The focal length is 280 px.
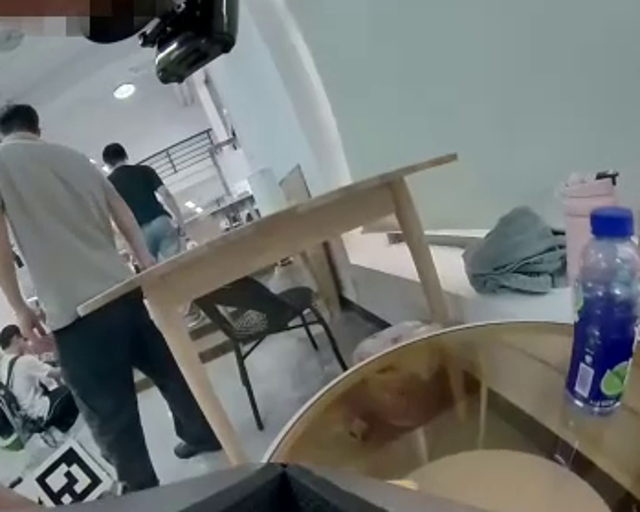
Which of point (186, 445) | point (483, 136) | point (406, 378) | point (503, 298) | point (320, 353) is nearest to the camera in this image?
point (406, 378)

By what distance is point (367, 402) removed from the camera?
0.449 meters

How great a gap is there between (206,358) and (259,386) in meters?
0.720

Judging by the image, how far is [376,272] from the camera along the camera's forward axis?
3.967 ft

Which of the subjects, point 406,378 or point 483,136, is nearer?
point 406,378

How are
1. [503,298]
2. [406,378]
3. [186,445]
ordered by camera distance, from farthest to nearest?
1. [186,445]
2. [503,298]
3. [406,378]

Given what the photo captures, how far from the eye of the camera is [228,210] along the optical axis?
2.578 m

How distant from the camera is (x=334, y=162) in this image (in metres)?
1.426

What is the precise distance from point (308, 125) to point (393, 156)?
493 millimetres

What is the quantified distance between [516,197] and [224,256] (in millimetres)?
746

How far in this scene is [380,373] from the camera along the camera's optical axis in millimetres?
466

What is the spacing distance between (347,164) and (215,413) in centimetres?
128.6

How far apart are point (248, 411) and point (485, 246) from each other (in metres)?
1.133

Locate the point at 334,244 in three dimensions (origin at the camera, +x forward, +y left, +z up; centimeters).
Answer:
(167.3, -8.7, 6.6)

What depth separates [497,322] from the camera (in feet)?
1.467

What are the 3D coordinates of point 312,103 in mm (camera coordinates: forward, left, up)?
(1378, 24, 764)

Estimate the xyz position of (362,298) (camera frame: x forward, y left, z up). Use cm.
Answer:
(156.5, -24.1, -23.3)

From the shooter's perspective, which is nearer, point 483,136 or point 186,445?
point 483,136

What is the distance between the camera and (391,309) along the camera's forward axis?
1.220 meters

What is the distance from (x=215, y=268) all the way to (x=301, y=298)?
60.7cm

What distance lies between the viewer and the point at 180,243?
2.166 metres

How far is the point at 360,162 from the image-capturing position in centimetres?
136.2
